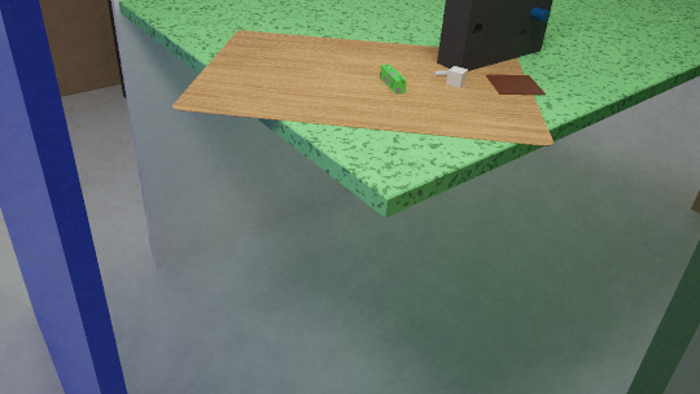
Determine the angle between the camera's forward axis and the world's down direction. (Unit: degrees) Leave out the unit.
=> 55
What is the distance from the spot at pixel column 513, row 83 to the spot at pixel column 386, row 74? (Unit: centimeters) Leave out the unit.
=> 21.0
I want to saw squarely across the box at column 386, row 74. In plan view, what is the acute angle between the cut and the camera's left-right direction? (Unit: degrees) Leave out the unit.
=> 22
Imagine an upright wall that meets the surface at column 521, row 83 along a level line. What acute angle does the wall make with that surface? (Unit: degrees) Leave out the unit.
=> 90
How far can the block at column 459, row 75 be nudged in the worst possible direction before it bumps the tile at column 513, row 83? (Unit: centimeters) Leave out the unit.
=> 4.2
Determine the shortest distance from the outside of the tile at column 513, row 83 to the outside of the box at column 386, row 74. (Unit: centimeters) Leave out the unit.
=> 14.8
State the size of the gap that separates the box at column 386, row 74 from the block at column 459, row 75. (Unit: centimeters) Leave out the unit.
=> 8.0
